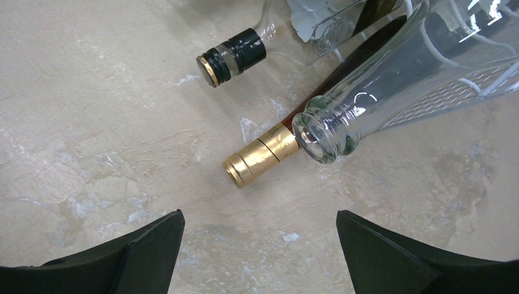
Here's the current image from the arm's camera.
[INFO] lateral move to align with the bottle seen at <303, 27>: right by 3.7 centimetres
[INFO] the bottle seen at <303, 27> approach depth from fingertips: 14.4 centimetres
